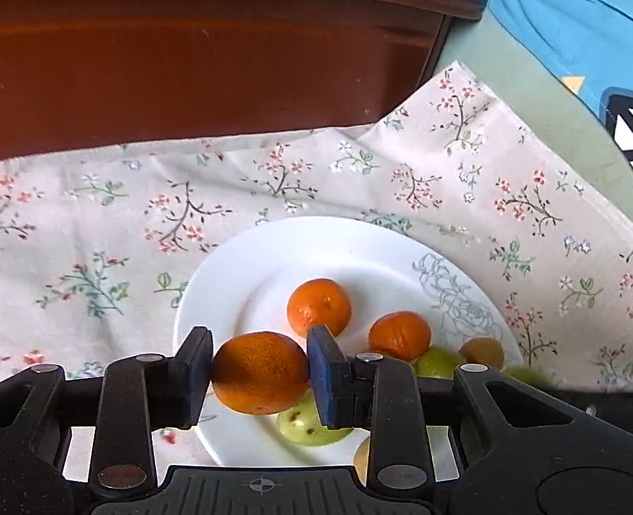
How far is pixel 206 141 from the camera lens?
0.34 m

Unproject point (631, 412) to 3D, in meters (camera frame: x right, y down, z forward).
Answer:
(0.138, 0.069, 0.167)

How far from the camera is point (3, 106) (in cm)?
23.7

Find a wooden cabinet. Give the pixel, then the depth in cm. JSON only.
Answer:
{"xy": [134, 54], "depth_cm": 26.2}

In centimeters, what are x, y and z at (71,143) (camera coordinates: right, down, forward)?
(-16.3, -7.5, 28.4)

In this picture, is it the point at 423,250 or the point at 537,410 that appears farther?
the point at 423,250

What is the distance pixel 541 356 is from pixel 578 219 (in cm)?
10.5

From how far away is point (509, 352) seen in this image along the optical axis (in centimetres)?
27.9

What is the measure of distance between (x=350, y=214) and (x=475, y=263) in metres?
0.10

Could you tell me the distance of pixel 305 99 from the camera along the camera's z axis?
1.190 ft

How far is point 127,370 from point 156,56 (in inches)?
9.38

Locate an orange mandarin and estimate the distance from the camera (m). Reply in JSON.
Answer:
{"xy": [260, 372], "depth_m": 0.145}

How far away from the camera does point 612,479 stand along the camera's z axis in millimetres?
56

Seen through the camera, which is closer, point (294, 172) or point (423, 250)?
point (423, 250)

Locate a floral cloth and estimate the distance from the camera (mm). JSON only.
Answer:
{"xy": [5, 253], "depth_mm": 231}

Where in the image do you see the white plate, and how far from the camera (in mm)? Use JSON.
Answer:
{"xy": [237, 285], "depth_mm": 258}

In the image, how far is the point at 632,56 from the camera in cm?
26.4

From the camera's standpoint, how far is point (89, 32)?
0.23 metres

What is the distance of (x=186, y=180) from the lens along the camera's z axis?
1.001ft

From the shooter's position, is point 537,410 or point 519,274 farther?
point 519,274

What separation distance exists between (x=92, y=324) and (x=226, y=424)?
0.09 meters
